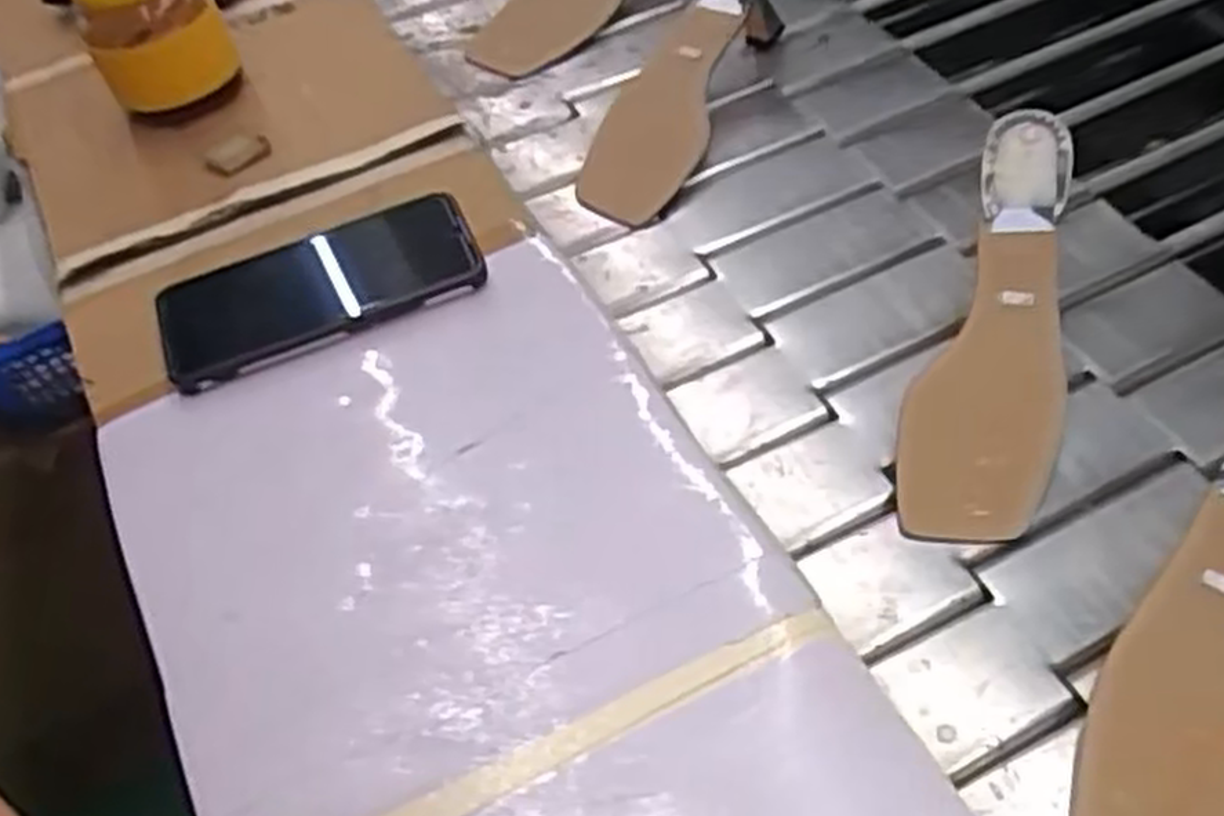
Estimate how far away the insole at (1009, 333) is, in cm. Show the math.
Opposite edges: (1031, 109), (957, 549)
True span ≈ 22.2 cm
Apparent span = sqrt((1031 - 957)^2 + (549 - 109)^2) = 446 px
Focal length ≈ 1080 px
Depth = focal length * true span / apparent span = 1080 * 22.2 / 446 = 53.8 cm
